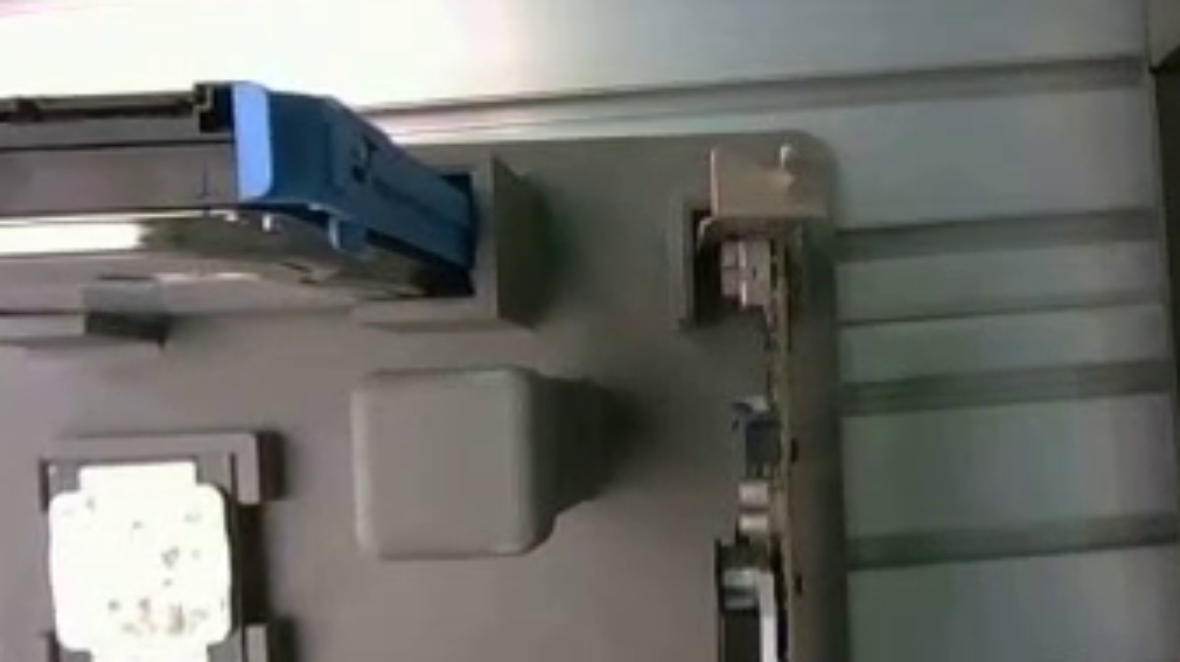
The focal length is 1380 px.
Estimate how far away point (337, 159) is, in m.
0.209
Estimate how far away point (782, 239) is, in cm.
27.1
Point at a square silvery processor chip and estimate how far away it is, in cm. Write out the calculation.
Location: (141, 530)
Endpoints: (50, 570), (232, 564)
Apparent size = √((232 - 50)² + (570 - 564)²) = 182 px
True size ≈ 4.4 cm
Depth = focal length × true size / apparent size = 1380 × 4.4 / 182 = 33.4 cm
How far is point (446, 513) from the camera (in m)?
0.209
